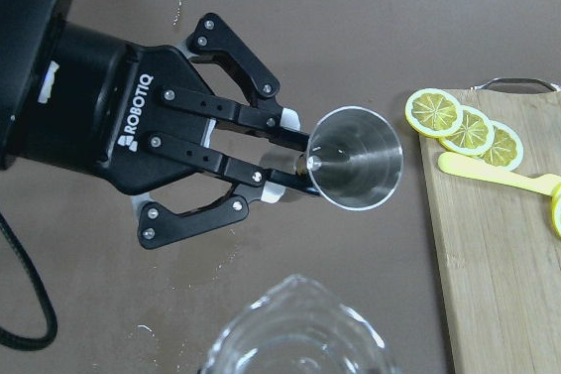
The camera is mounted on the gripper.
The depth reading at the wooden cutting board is 17.0 in.
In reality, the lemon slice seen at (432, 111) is 2.2 in wide.
